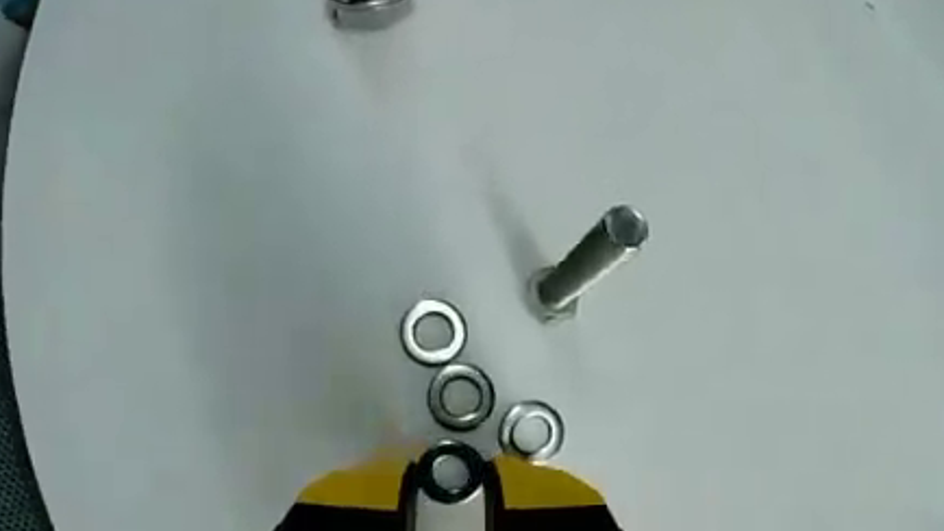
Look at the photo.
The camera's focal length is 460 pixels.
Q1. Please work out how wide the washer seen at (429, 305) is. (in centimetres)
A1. 1.9 centimetres

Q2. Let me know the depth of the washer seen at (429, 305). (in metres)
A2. 0.136 metres

